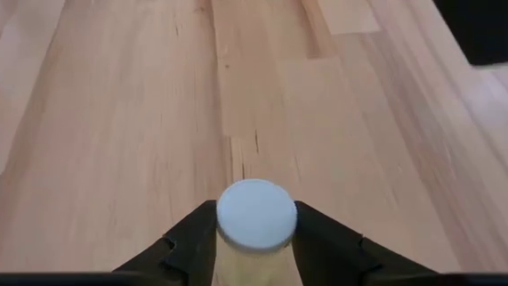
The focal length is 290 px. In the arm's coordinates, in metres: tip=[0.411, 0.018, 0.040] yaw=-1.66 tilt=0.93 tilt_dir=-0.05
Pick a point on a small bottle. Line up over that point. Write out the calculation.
Small bottle: at (255, 204)
Spot straight below the gripper: (257, 211)
Gap right in the picture ≈ -0.001 m
Gap up in the picture ≈ -0.002 m
Picture right, in the arm's axes = (cos(yaw), sin(yaw)) = (cos(-1.66), sin(-1.66)) = (-0.089, -0.996)
Picture up, in the arm's axes = (-sin(yaw), cos(yaw)) = (0.996, -0.089)
Move = gap right * picture right + gap up * picture up = -0.001 * (-0.089, -0.996) + (-0.002) * (0.996, -0.089) = (-0.002, 0.001) m
New position = tip + move = (0.411, 0.018) + (-0.002, 0.001) = (0.409, 0.019) m
Distance to move = sqrt((-0.002)^2 + 0.001^2) = 0.002 m
Lined up before moving (within 0.02 m)? 0.002 < 0.02, so yes
